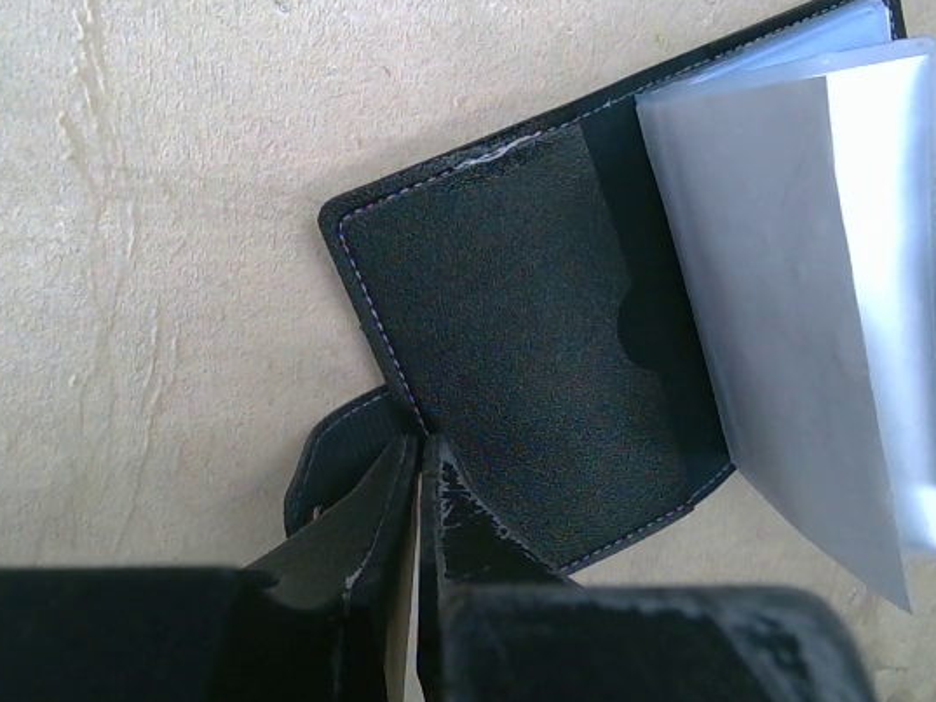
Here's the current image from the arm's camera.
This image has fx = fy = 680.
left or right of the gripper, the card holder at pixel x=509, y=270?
Right.

